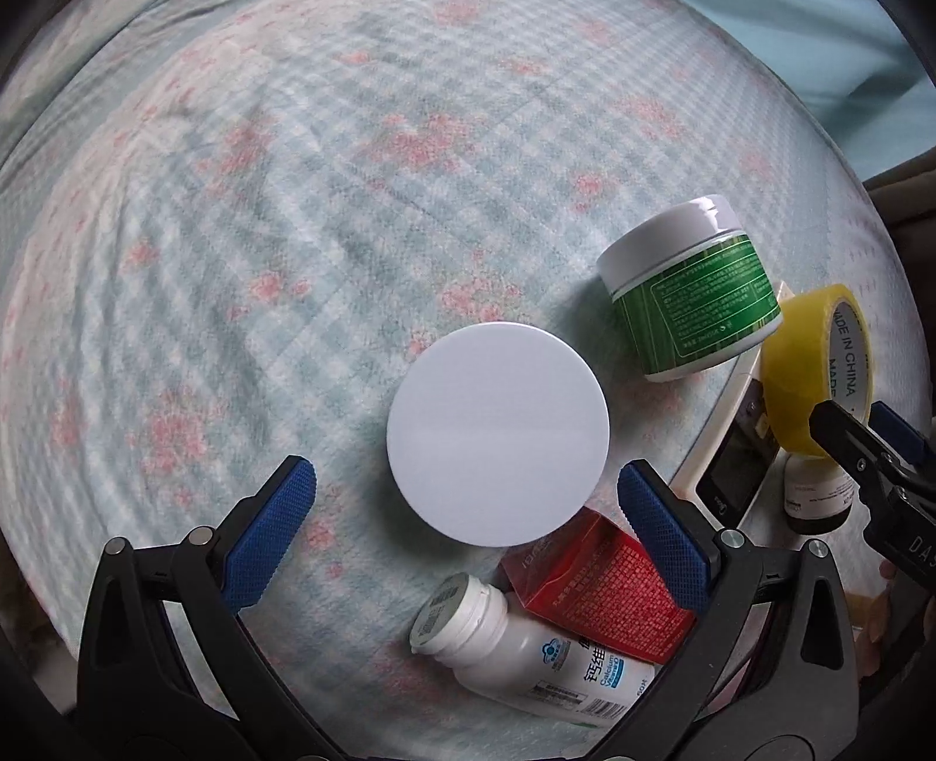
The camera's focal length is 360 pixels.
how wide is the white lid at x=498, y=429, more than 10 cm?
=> No
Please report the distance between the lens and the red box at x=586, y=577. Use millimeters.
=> Approx. 101 mm
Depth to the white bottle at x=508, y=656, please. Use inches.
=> Approx. 3.6 in
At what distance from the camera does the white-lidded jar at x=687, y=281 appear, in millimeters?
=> Approx. 103 mm
